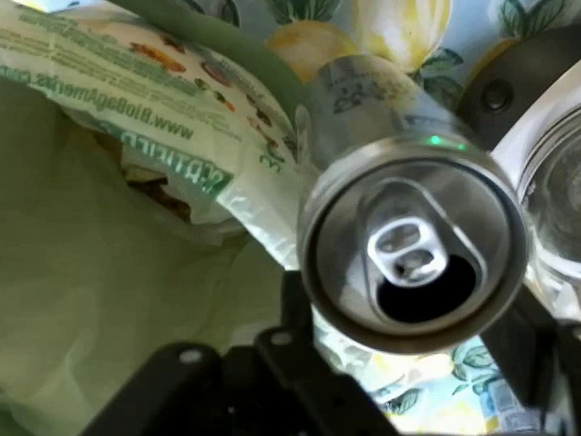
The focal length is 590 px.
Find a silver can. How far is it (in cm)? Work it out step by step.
Pixel: (412, 244)
Edge pixels: (303, 205), (517, 203)
Size in the image = sqrt((517 - 303)^2 + (205 - 203)^2) = 214 px
Physical size: about 5.0 cm
Depth = focal length * physical size / size in the image = 590 * 5.0 / 214 = 13.8 cm
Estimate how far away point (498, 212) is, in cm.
13.8
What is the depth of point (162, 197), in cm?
46.1
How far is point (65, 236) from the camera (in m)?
0.386
